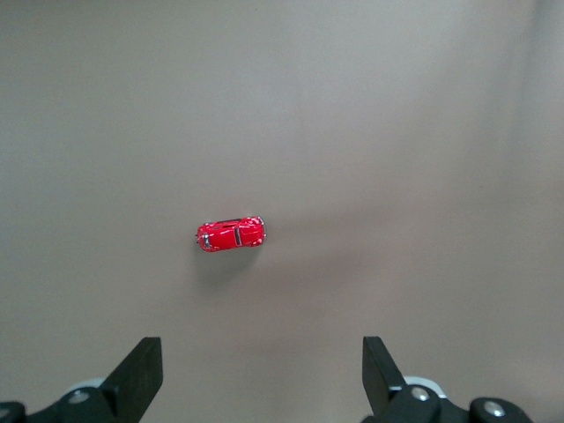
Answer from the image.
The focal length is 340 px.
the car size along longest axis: 0.097m.
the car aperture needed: 0.040m.
